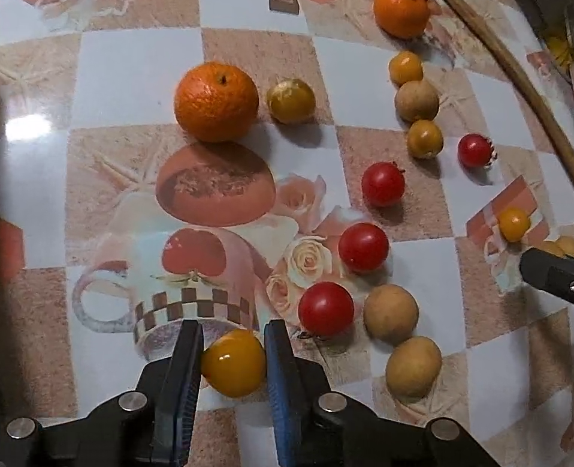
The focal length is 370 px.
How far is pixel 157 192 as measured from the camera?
151 millimetres

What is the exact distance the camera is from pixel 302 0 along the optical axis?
0.679 feet

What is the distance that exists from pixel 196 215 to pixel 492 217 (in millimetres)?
182

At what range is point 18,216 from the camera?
12.8 cm

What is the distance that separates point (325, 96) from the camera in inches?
7.52

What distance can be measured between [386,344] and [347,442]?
107 mm

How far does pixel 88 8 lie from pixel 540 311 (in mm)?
347

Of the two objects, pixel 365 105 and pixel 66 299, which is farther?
pixel 365 105

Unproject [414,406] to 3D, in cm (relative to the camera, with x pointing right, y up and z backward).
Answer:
(6.8, -8.7, -16.7)

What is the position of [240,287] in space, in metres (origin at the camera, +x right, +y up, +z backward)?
(-0.019, -0.022, -0.153)

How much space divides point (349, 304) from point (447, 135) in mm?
138

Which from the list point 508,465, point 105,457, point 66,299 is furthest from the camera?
point 508,465

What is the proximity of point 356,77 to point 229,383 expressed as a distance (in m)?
0.176

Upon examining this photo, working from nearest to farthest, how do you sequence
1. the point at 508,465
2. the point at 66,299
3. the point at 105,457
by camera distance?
the point at 105,457 < the point at 66,299 < the point at 508,465

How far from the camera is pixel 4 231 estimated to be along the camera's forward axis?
124 mm

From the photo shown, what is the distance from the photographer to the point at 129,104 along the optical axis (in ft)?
0.509

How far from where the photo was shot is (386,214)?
0.185 m

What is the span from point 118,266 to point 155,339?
0.109ft

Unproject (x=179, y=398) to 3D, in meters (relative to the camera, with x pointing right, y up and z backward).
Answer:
(-0.025, -0.040, -0.079)

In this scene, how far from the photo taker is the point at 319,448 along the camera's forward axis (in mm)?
71

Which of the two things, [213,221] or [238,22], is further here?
[238,22]

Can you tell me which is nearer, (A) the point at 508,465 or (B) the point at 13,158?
(B) the point at 13,158

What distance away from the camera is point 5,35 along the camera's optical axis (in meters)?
0.140
